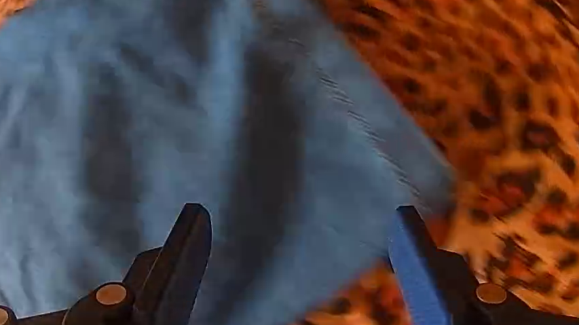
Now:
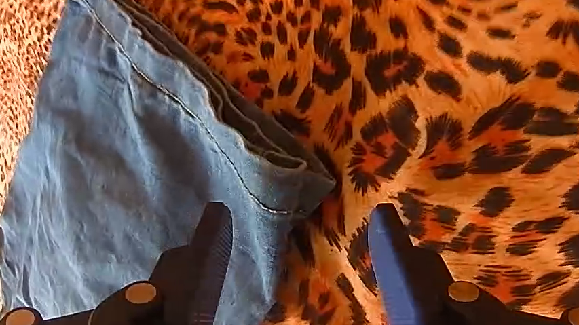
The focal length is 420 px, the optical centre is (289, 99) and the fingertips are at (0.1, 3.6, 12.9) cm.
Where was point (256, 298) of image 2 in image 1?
[330, 284]
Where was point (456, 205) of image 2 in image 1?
[542, 255]
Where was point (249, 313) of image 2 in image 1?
[315, 296]
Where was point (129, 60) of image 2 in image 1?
out of view
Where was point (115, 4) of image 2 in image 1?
out of view
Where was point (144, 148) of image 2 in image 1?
[236, 89]
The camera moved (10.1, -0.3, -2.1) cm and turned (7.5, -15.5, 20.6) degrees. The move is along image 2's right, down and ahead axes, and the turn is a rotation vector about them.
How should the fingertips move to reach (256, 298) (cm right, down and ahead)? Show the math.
In image 1: (330, 284)
Lens distortion: significant, but it mostly cancels in the depth
With the camera's turn undone = (330, 284) rotated by (-7.5, 15.5, -20.6) degrees = (543, 321)
Disparity in x = 543 - 256 = 287 px
Pixels from centre = 543 - 289 = 254 px
Depth = (focal length * move right - pixels from centre * move ahead) / disparity = (420 * 10.1 - 254 * (-2.1)) / 287 = (4242 - (-533.4)) / 287 = 4775.4 / 287 = 16.6 cm
Right of the camera: about -1.4 cm
Down from the camera: about 8.6 cm
Offset = (right, down, depth) - fingertips = (-1.4, 8.6, 16.6) - (0.1, 3.6, 12.9) = (-1.5, 5.0, 3.7) cm
Between the fingers? no
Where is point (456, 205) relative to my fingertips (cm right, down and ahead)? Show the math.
In image 1: (542, 255)
Lens distortion: too large to triangulate
Depth: about 13.1 cm
Right of the camera: about 5.7 cm
Down from the camera: about 3.6 cm
Offset = (right, down, depth) - fingertips = (5.7, 3.6, 13.1) - (0.1, 3.6, 12.9) = (5.6, 0.0, 0.2) cm
Between the fingers? no
